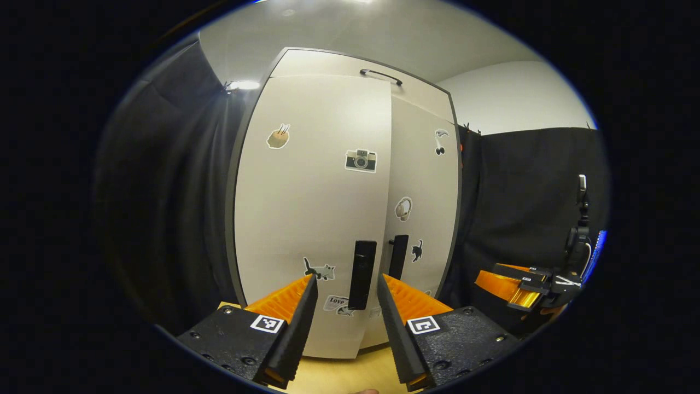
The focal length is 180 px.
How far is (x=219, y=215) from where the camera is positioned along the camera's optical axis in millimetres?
531

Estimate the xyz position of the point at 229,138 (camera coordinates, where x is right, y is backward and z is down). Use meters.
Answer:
(-0.450, -0.512, -0.259)

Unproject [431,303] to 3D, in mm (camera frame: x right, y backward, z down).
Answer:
(55, -87, 78)

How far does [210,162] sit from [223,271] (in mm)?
497

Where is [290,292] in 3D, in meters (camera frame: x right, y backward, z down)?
(-0.044, -0.107, 0.078)

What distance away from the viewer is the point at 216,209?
0.52 metres

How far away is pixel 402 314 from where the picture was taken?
8.0cm

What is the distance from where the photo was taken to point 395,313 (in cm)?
8.1

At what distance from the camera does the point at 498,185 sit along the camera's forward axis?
20.13 inches

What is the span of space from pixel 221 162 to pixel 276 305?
0.65 meters

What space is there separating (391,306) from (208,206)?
705 mm

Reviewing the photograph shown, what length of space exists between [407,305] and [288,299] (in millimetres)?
81

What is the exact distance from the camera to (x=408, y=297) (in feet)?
0.33

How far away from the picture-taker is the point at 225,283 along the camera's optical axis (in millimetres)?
524

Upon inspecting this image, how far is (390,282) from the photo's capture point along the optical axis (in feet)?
0.42

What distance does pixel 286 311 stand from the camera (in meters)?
0.08
